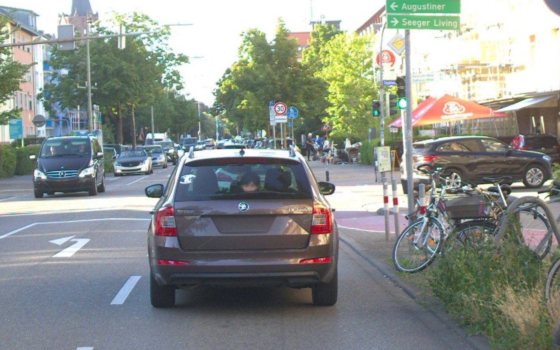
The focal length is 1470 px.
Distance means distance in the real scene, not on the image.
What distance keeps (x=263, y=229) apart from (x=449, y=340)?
190 cm

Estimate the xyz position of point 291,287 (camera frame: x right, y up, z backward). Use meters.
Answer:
(0.10, -0.95, -12.53)

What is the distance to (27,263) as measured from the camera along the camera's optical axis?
1904 cm

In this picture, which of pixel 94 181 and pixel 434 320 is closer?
pixel 434 320

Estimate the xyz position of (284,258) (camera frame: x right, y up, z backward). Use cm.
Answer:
(3, -70, -1230)

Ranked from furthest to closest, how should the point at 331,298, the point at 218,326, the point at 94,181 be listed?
1. the point at 94,181
2. the point at 331,298
3. the point at 218,326

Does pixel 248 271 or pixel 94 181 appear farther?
pixel 94 181

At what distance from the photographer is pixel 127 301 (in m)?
14.1

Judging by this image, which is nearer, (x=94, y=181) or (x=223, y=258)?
(x=223, y=258)

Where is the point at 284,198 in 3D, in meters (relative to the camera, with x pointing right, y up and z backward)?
(0.03, -0.20, -12.40)

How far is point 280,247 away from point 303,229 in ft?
0.82

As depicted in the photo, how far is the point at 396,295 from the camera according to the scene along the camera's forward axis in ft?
48.4

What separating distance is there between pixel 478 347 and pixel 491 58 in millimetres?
64668

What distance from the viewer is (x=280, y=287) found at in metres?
12.4

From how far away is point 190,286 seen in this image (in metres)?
12.3

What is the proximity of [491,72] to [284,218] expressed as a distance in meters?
63.5

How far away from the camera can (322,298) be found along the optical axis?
523 inches

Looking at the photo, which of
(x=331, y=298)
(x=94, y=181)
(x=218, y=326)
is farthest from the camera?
(x=94, y=181)

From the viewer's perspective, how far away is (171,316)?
1305cm

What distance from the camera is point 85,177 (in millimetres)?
44069

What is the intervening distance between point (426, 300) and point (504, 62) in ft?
202

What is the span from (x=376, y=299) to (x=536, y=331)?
4.11 metres

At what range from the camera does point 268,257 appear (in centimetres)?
1223
